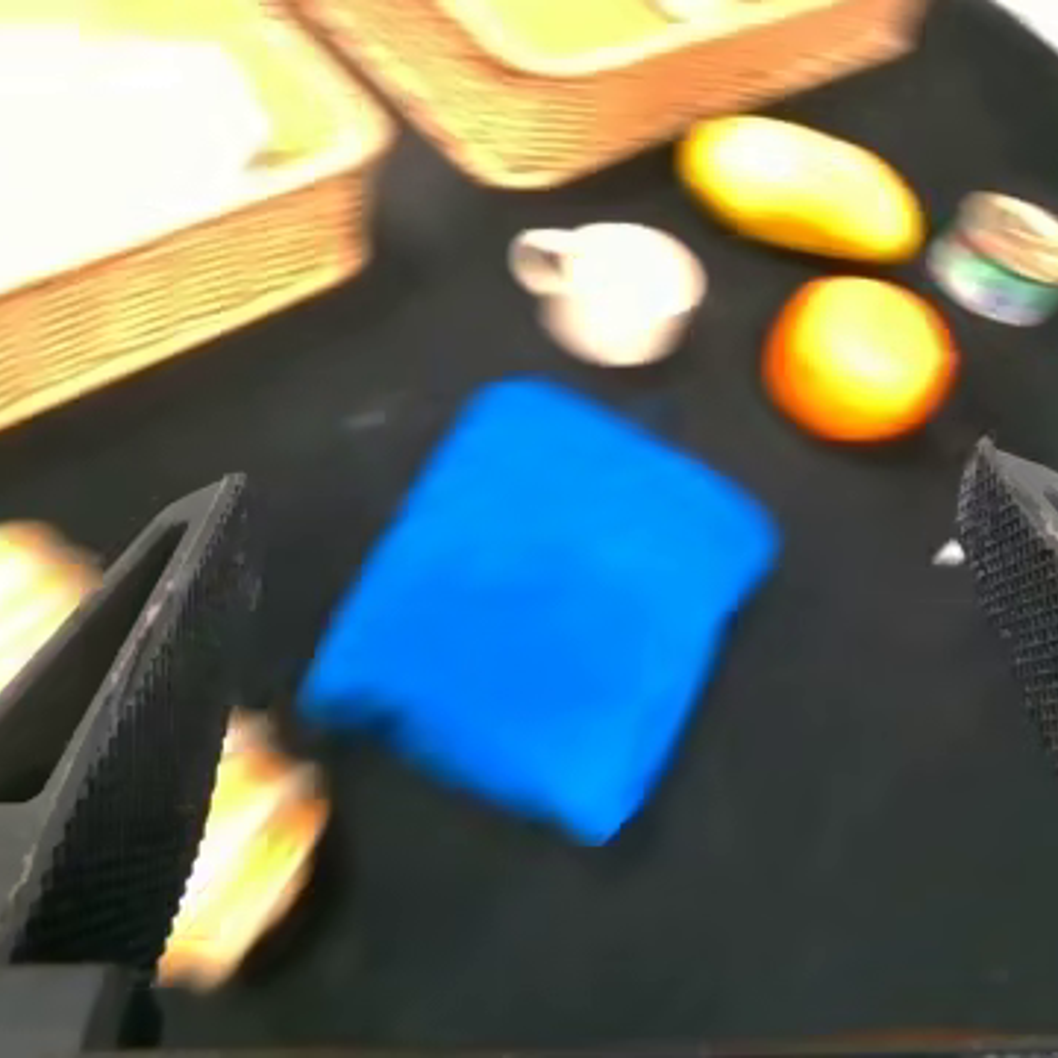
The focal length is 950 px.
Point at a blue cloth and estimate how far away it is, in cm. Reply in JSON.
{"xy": [571, 556], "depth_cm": 32.5}
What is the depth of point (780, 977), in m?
0.30
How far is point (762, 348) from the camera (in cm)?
46.1
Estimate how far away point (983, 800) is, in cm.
35.4
